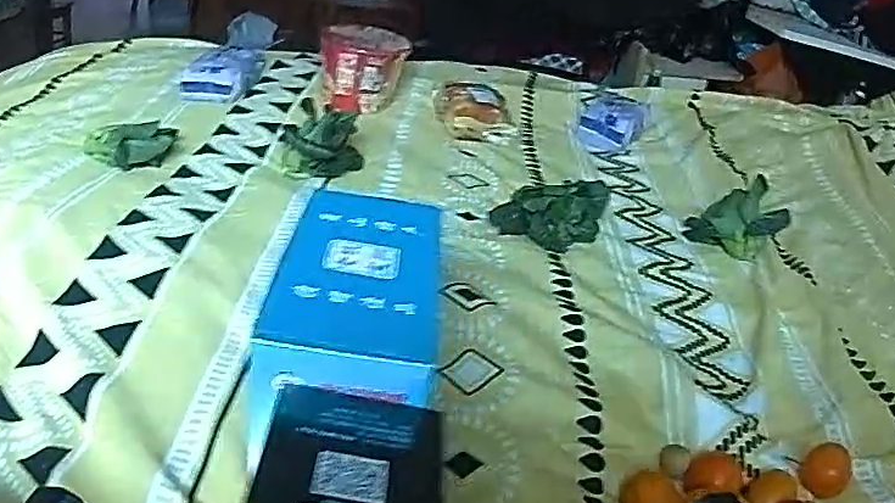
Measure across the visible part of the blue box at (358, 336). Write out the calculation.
Physical span ~ 8.5 cm
Endpoints: (253, 322), (439, 347)
Span in the image = sqrt((439 - 253)**2 + (347 - 322)**2) = 188 px
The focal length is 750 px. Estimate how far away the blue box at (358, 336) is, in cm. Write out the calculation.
Depth = focal length * physical span / span in the image = 750 * 8.5 / 188 = 33.9 cm
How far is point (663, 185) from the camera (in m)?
0.991
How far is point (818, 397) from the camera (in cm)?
58.5
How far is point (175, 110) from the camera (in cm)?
101.4
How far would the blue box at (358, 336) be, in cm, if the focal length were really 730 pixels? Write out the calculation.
Depth = focal length * physical span / span in the image = 730 * 8.5 / 188 = 33.0 cm
